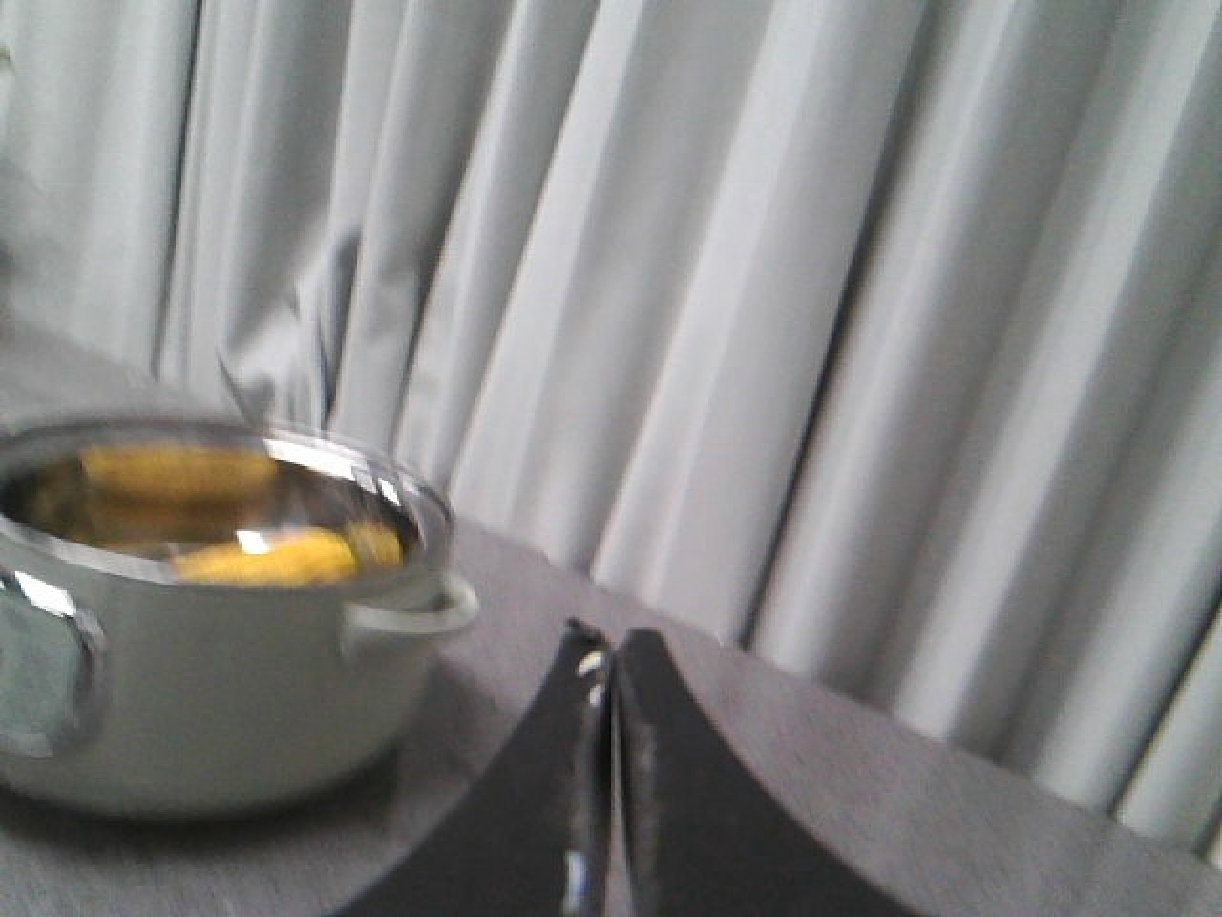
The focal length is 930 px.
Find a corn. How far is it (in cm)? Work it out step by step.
Position in the image: (172, 472)
Edge pixels: (178, 444), (178, 501)
Apparent size = 501 - 444 = 57 px
Real size ~ 3.6 cm
Depth = focal length * real size / apparent size = 930 * 3.6 / 57 = 58.7 cm
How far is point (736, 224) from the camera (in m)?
0.767
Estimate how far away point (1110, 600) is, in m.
0.706
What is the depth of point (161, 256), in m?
1.134
